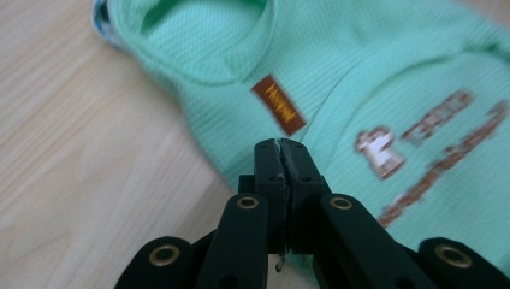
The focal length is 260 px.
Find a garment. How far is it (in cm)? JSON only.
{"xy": [385, 77], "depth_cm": 11.6}
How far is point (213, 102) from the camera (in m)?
0.101
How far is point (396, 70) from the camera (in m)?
0.118
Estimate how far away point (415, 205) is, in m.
0.100
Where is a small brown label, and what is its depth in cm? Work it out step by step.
Location: (278, 112)
Edges: (260, 80), (297, 130)
Size in the image = sqrt((297 - 260)^2 + (130 - 80)^2) = 62 px
Actual size: about 2.6 cm
Depth = focal length * actual size / size in the image = 260 * 2.6 / 62 = 10.9 cm
